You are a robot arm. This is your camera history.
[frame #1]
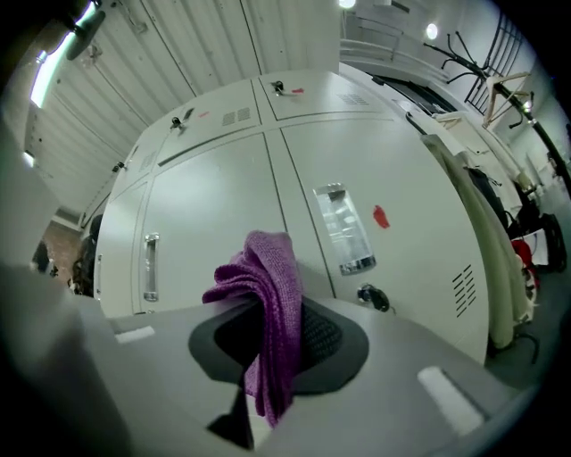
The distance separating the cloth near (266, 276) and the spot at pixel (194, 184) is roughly 20.5 centimetres.
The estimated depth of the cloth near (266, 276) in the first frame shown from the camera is 8.7 centimetres.
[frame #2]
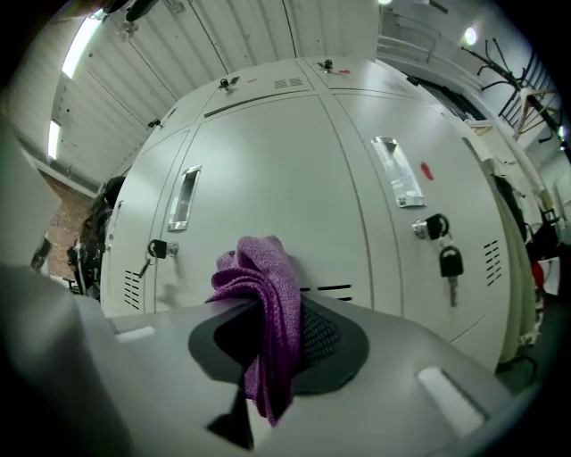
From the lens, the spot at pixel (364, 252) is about 11.2 centimetres away.
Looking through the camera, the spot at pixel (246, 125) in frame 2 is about 19.5 centimetres away.
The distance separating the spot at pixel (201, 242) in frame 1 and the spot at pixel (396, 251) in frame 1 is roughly 24.4 centimetres.
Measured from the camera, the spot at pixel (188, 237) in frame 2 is 14.8 centimetres away.
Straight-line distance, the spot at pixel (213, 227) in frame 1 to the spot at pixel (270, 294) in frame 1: 12.6 centimetres.
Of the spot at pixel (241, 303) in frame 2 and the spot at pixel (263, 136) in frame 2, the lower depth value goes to the spot at pixel (241, 303) in frame 2.
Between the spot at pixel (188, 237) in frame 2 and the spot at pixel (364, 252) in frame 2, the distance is 19.7 centimetres.
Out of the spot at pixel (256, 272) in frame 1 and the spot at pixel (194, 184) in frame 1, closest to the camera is the spot at pixel (256, 272) in frame 1.
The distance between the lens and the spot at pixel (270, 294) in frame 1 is 8.1 centimetres.
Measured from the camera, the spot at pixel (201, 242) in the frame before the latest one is 16.1 centimetres away.
